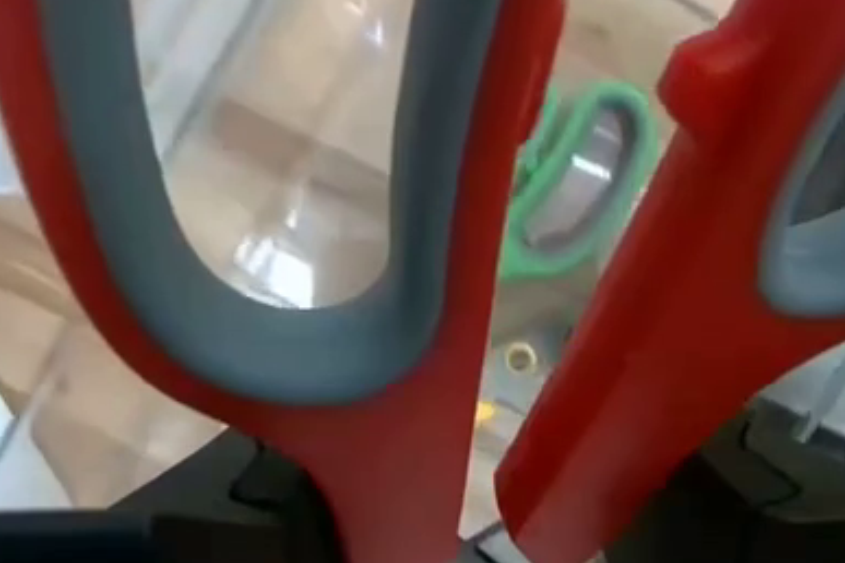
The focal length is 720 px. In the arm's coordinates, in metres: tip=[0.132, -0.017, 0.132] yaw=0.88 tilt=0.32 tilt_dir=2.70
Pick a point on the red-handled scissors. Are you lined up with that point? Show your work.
Red-handled scissors: at (444, 234)
Where the gripper would land: (486, 368)
Error right in the image ≈ -0.004 m
Error up in the image ≈ 0.022 m
Image right, in the arm's axes = (cos(yaw), sin(yaw)) = (cos(0.88), sin(0.88)) = (0.637, 0.771)
Image up, in the arm's axes = (-sin(yaw), cos(yaw)) = (-0.771, 0.637)
Move = error right × image right + error up × image up = -0.004 × (0.637, 0.771) + 0.022 × (-0.771, 0.637) = (-0.020, 0.011) m
Goal = tip + move = (0.132, -0.017) + (-0.020, 0.011) = (0.112, -0.006) m
Length of the move = √((-0.020)² + 0.011²) = 0.023 m
Lined up (within 0.02 m)? 0.023 ≥ 0.02, so no
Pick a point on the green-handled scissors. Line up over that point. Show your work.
Green-handled scissors: at (564, 188)
Where the gripper would land: (486, 368)
Error right in the image ≈ 0.029 m
Error up in the image ≈ 0.033 m
Image right, in the arm's axes = (cos(yaw), sin(yaw)) = (cos(0.88), sin(0.88)) = (0.637, 0.771)
Image up, in the arm's axes = (-sin(yaw), cos(yaw)) = (-0.771, 0.637)
Move = error right × image right + error up × image up = 0.029 × (0.637, 0.771) + 0.033 × (-0.771, 0.637) = (-0.007, 0.043) m
Goal = tip + move = (0.132, -0.017) + (-0.007, 0.043) = (0.125, 0.026) m
Length of the move = √((-0.007)² + 0.043²) = 0.044 m
Lined up already (within 0.02 m)? 0.044 ≥ 0.02, so no
